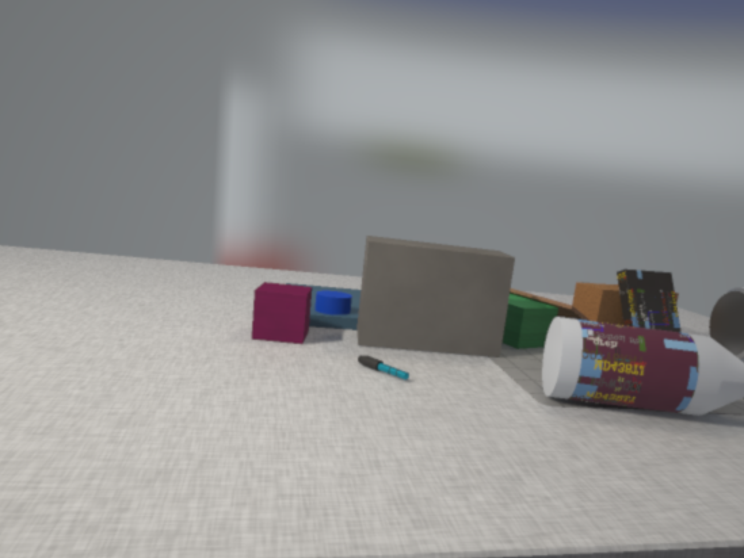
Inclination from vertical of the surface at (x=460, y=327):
0 deg
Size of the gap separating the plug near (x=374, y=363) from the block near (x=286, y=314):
67 millimeters
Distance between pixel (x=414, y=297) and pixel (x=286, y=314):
115 millimeters
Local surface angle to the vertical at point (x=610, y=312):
0 deg
